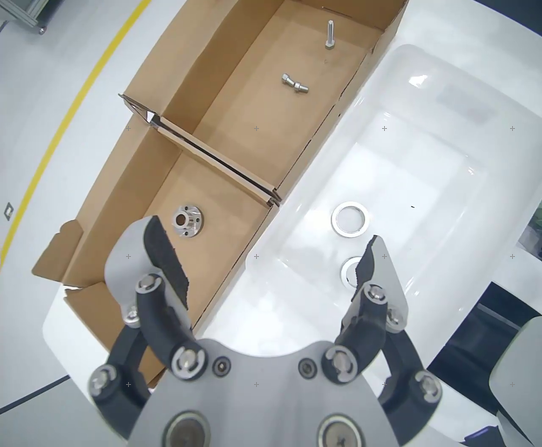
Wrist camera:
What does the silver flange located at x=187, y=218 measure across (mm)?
~48 mm
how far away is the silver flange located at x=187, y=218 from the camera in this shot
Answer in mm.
~318 mm
